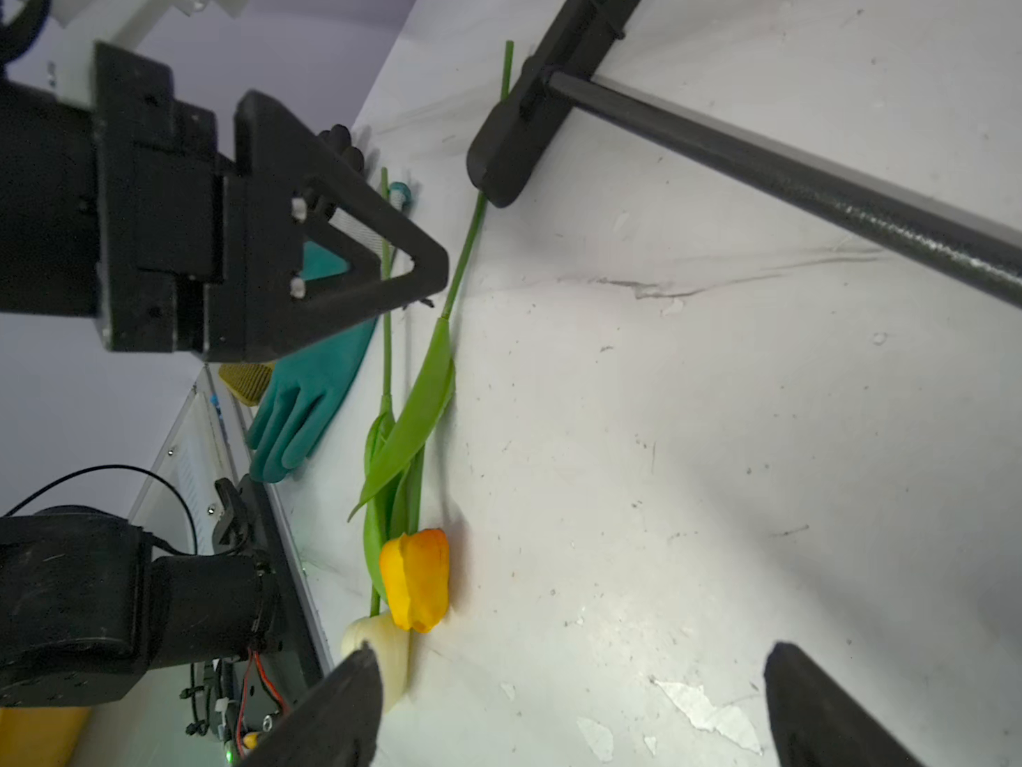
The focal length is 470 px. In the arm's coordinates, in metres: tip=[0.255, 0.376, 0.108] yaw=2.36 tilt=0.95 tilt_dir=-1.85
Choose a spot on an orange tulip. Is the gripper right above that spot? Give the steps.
Orange tulip: at (417, 576)
Where the gripper would land: (713, 633)
Gap right in the image ≈ -0.135 m
Gap up in the image ≈ 0.017 m
Image right, in the arm's axes = (cos(yaw), sin(yaw)) = (cos(2.36), sin(2.36)) = (-0.710, 0.704)
Image up, in the arm's axes = (-sin(yaw), cos(yaw)) = (-0.704, -0.710)
Move = gap right × image right + gap up × image up = -0.135 × (-0.710, 0.704) + 0.017 × (-0.704, -0.710) = (0.084, -0.107) m
Target = tip + move = (0.255, 0.376) + (0.084, -0.107) = (0.339, 0.269) m
Distance to move = √(0.084² + (-0.107)²) = 0.136 m
Lined up (within 0.02 m)? 0.136 ≥ 0.02, so no
